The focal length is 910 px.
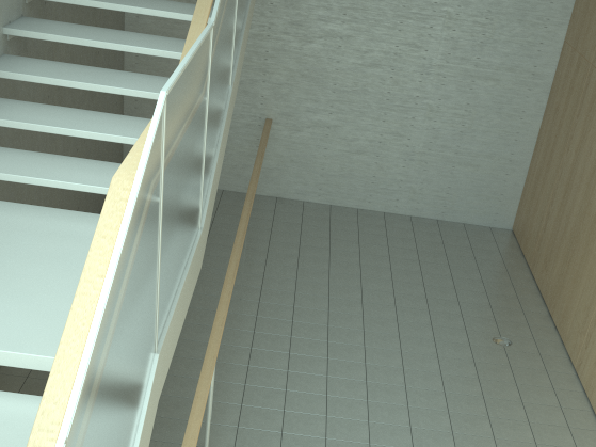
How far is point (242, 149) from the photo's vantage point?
37.4 ft

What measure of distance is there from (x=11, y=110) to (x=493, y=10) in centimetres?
627

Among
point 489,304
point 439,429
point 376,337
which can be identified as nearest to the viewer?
point 439,429

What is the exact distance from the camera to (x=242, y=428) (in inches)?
255

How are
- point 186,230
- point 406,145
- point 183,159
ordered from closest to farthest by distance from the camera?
point 183,159, point 186,230, point 406,145

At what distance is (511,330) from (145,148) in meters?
6.20

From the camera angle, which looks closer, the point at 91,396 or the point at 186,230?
the point at 91,396

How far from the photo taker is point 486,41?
431 inches

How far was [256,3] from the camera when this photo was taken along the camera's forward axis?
1093 cm

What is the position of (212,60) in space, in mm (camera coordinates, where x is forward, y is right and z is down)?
(5153, -436, -779)

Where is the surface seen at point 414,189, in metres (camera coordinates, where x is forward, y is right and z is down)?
(11.47, 1.37, -0.36)

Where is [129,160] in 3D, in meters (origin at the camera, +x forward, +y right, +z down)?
(3.74, -0.65, -0.22)

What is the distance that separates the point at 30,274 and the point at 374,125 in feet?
23.4

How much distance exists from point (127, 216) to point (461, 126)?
8686mm

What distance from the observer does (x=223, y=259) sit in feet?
31.1

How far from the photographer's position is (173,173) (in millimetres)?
3938

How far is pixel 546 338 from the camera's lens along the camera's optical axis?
867 cm

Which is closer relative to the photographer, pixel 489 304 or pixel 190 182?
pixel 190 182

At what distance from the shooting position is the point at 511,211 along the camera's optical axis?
37.8 feet

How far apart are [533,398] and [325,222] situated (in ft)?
13.3

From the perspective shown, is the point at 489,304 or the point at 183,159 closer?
the point at 183,159

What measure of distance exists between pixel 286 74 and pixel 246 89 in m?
0.47

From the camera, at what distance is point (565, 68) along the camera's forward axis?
10629mm
